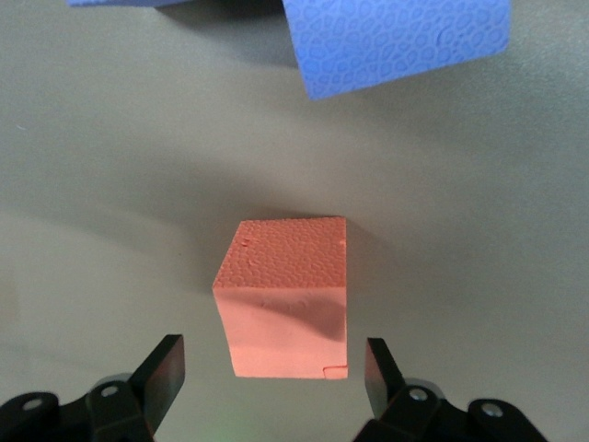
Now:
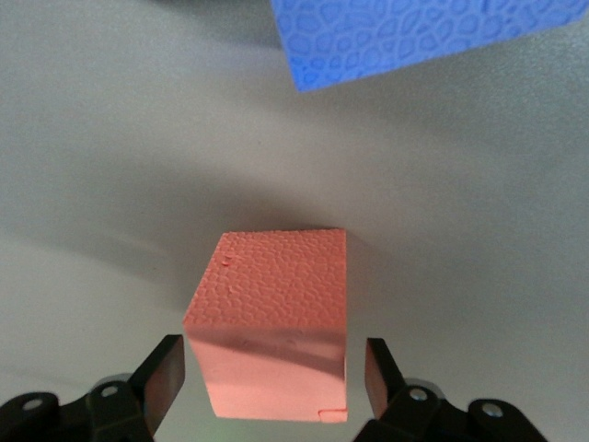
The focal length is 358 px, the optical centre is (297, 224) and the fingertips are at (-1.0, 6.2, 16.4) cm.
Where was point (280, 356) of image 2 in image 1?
[291, 316]
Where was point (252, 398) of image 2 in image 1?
[267, 357]
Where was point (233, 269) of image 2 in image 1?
[251, 248]
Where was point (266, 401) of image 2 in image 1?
[279, 359]
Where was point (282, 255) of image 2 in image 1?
[293, 237]
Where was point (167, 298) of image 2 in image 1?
[192, 282]
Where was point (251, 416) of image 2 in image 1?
[266, 375]
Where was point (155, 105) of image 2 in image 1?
[175, 108]
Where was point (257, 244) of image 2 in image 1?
[270, 229]
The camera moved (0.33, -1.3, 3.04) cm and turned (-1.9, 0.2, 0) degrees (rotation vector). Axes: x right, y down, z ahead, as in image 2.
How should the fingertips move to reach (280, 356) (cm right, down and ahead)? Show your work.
In image 1: (291, 316)
Lens distortion: small
Corrected for the turn = (291, 316) rotated by (1.9, -0.2, 0) degrees = (290, 303)
Disparity in y = 303 - 356 = -53 px
Pixels from centre = 303 - 224 = 79 px
Depth = (focal length × move down - pixels from centre × move ahead) / disparity = (358 × (-1.3) - 79 × 3.04) / (-53) = (-465.4 - 240.16) / (-53) = -705.56 / (-53) = 13.3 cm
Right of the camera = (x - centre x) × depth / focal length = (280 - 297) × 13.3 / 358 = -0.6 cm
Down from the camera = (y - centre y) × depth / focal length = (356 - 224) × 13.3 / 358 = 4.9 cm
From the fingertips = (right, down, depth) - fingertips = (-0.6, 4.9, 13.3) - (-1.0, 6.2, 16.4) = (0.4, -1.3, -3.1) cm
Is that point where the fingertips would close? maybe
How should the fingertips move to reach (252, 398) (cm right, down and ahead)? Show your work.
In image 1: (267, 357)
Lens distortion: small
Corrected for the turn = (267, 357) rotated by (1.9, -0.2, 0) degrees = (266, 344)
Disparity in y = 344 - 398 = -54 px
Pixels from centre = 344 - 224 = 120 px
Depth = (focal length × move down - pixels from centre × move ahead) / disparity = (358 × (-1.3) - 120 × 3.04) / (-54) = (-465.4 - 364.8) / (-54) = -830.2 / (-54) = 15.4 cm
Right of the camera = (x - centre x) × depth / focal length = (252 - 297) × 15.4 / 358 = -1.9 cm
Down from the camera = (y - centre y) × depth / focal length = (398 - 224) × 15.4 / 358 = 7.5 cm
From the fingertips = (right, down, depth) - fingertips = (-1.9, 7.5, 15.4) - (-1.0, 6.2, 16.4) = (-0.9, 1.3, -1.0) cm
Is that point where the fingertips would close? maybe
